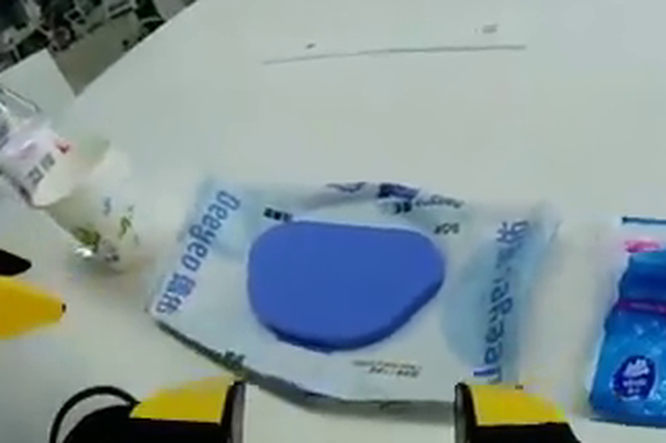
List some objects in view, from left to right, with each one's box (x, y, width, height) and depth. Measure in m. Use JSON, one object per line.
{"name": "paper cup", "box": [31, 149, 114, 122], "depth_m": 0.244}
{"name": "wet wipes package", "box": [149, 180, 409, 224], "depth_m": 0.207}

